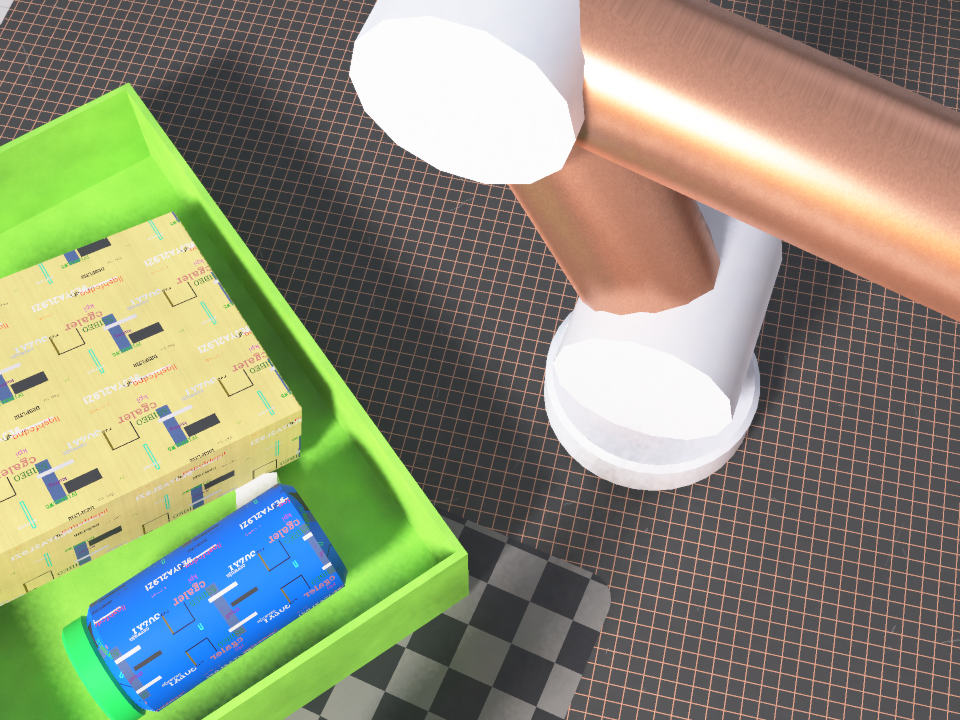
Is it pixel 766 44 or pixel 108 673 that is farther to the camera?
pixel 108 673

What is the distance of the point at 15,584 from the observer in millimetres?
695

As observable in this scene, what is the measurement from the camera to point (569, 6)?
0.509m

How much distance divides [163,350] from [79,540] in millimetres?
119

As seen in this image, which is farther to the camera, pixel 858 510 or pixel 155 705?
pixel 858 510

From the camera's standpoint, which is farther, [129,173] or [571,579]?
[129,173]

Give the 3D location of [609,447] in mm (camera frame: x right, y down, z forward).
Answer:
(78, 53, 760)

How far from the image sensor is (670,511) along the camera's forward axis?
778mm

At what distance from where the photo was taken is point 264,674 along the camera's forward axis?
728mm

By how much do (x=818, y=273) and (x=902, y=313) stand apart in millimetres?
61

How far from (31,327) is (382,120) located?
0.957ft

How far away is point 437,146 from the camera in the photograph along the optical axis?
0.563 meters

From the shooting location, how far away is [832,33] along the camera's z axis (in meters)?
0.957

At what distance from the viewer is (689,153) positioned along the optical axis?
51.8 centimetres

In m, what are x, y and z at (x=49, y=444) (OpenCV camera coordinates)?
(-0.238, 0.047, 0.696)

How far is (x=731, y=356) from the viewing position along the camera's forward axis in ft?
2.189

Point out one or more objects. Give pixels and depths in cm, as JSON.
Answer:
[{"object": "jar", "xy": [203, 605], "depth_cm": 67.4}]

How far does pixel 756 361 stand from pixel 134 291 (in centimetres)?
38.6
